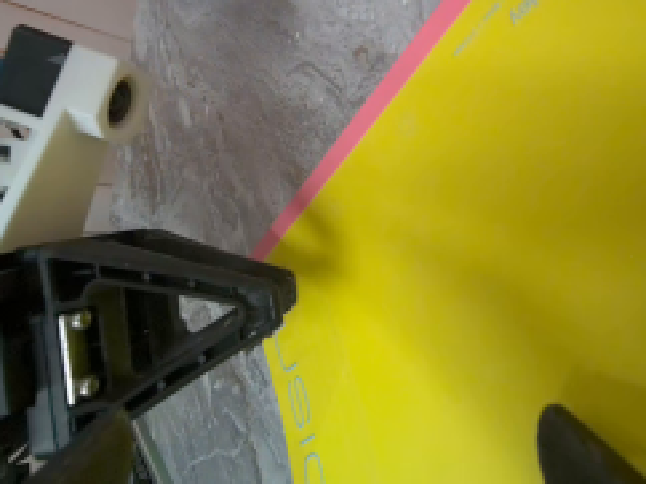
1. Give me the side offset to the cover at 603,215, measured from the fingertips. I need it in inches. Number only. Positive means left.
-2.6
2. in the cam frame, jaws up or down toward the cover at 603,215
up
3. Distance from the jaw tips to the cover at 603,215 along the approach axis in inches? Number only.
1.2
